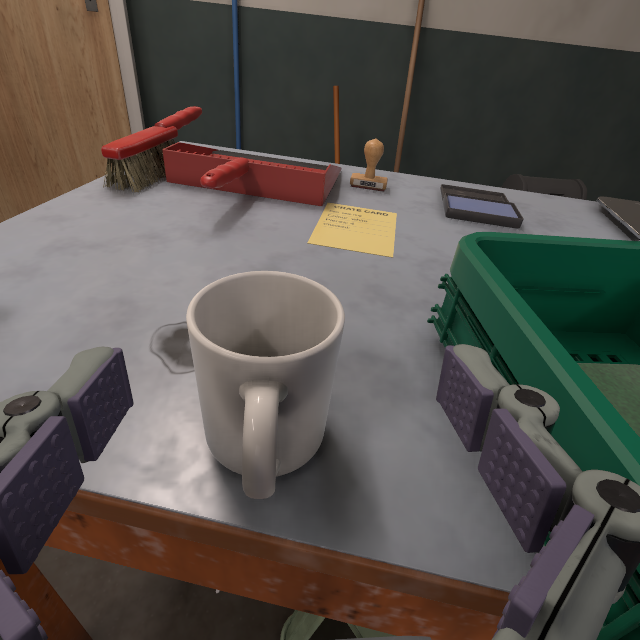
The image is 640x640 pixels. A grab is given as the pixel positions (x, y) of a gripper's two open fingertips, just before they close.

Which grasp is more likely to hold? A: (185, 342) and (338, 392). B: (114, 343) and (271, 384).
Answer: A

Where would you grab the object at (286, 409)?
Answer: [[185, 341], [332, 400]]

